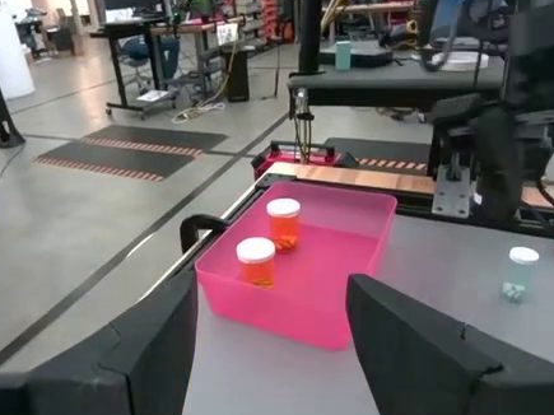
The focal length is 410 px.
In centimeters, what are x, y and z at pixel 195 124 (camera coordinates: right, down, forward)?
(-77.4, -78.3, 384.2)

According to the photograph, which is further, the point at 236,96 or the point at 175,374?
the point at 236,96

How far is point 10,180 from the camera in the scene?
292.8 cm

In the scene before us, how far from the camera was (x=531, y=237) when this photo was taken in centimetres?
59.9

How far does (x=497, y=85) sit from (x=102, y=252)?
6.192ft

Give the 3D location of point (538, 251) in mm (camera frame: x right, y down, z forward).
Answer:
(341, 58, 572)

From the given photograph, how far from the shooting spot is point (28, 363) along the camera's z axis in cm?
143.6

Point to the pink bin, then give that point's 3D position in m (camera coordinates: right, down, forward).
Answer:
(316, 284), at (0.048, 0.097, 0.523)

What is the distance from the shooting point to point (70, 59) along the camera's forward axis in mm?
5636

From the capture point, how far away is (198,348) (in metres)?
0.44

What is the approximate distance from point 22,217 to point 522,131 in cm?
274.1

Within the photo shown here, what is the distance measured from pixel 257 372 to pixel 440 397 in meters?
0.37

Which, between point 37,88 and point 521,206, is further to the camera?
point 37,88

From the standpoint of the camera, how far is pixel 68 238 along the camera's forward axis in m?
2.19

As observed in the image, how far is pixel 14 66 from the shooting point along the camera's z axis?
4.45 meters

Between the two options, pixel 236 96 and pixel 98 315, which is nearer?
pixel 98 315

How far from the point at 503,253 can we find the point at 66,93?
18.055 feet

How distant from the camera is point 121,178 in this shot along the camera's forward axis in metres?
2.86
